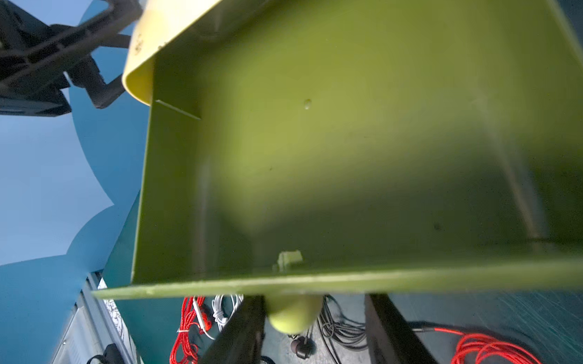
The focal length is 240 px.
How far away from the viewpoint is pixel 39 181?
0.503 meters

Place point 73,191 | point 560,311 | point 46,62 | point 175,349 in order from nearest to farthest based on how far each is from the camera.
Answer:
point 46,62, point 560,311, point 175,349, point 73,191

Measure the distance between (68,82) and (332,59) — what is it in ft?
0.611

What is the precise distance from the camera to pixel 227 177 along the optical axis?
155 millimetres

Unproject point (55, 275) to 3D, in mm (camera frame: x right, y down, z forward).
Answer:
(-526, 195, 575)

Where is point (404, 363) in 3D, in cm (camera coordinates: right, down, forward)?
(3.0, 4.4, 6.0)

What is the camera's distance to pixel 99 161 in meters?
0.558

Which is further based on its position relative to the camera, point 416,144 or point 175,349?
point 175,349

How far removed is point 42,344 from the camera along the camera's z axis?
1.978 ft

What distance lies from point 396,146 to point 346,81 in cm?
4.1

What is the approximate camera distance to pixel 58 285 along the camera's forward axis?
58.6cm

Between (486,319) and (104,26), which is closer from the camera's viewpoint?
(104,26)

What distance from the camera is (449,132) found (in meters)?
0.094

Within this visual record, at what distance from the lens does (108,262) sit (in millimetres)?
590

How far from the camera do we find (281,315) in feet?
0.281

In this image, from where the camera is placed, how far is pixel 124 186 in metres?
0.607

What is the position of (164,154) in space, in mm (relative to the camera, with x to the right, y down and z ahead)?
(-80, -16, 154)

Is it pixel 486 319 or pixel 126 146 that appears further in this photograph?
pixel 126 146

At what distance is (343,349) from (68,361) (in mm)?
661

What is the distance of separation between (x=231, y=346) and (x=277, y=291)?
1.8 cm

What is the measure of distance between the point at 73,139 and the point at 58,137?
21mm

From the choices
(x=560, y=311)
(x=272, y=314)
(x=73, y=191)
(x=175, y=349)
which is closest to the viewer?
(x=272, y=314)

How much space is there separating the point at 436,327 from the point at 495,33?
220 mm
